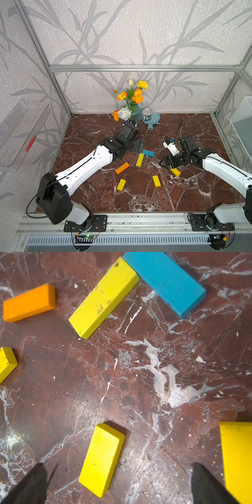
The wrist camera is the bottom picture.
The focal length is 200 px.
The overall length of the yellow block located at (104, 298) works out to 8.9 centimeters.
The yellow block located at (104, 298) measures 3.2 centimeters across.
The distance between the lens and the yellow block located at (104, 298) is 21.6 centimeters.
